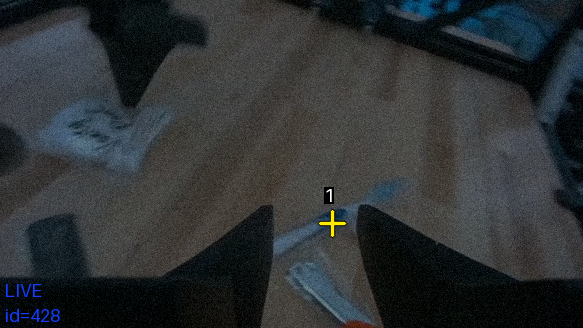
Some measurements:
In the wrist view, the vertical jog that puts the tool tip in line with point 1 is 8.4 centimetres down.
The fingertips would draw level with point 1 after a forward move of 13.8 centimetres.
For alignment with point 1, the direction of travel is right.
